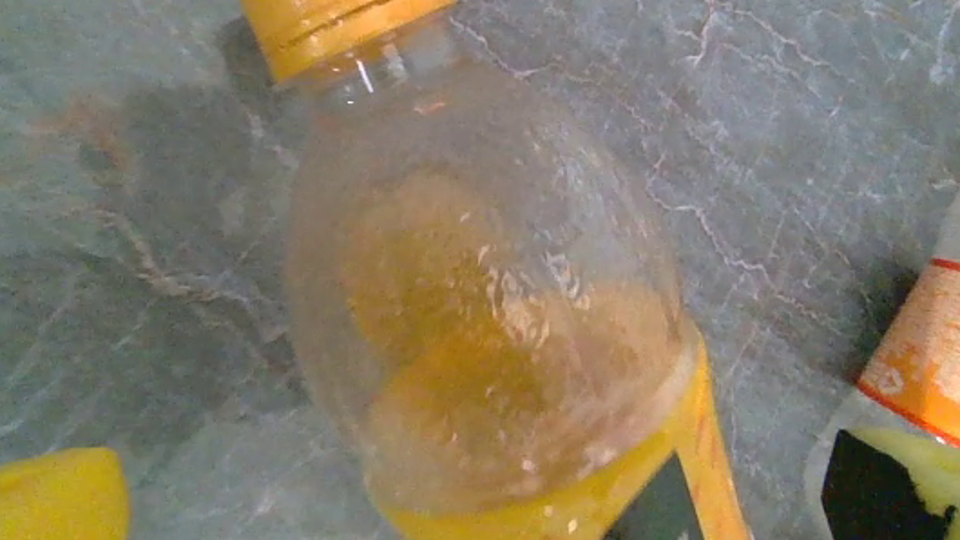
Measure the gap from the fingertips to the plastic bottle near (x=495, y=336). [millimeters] 18mm
